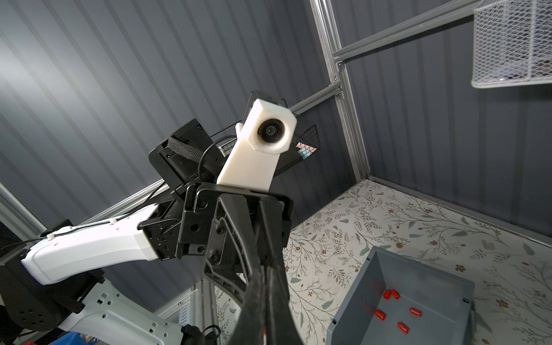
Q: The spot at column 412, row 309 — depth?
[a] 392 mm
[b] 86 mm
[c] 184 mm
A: a
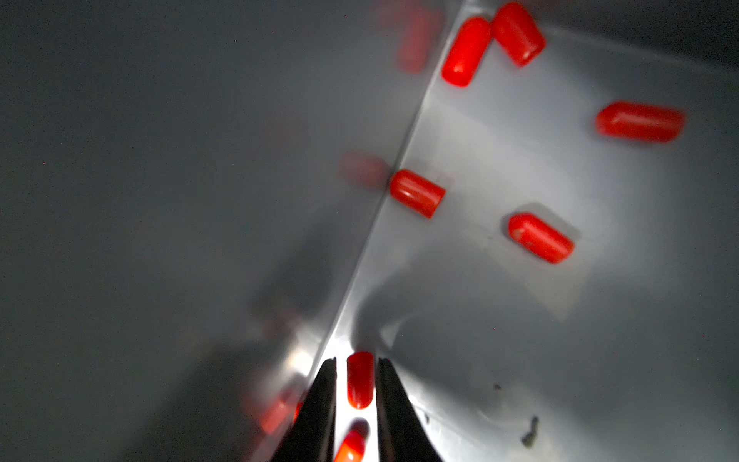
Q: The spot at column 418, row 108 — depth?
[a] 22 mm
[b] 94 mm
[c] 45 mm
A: b
